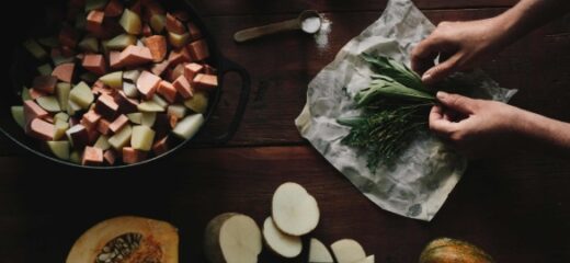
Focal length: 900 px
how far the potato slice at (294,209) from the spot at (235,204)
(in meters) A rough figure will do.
0.1

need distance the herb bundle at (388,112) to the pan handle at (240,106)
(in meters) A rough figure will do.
0.2

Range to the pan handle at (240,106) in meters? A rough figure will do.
1.2

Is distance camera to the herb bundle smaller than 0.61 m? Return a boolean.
false

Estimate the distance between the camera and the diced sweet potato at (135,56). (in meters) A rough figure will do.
1.2

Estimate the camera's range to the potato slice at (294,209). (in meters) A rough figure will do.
1.3

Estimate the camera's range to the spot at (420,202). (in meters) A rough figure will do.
1.3

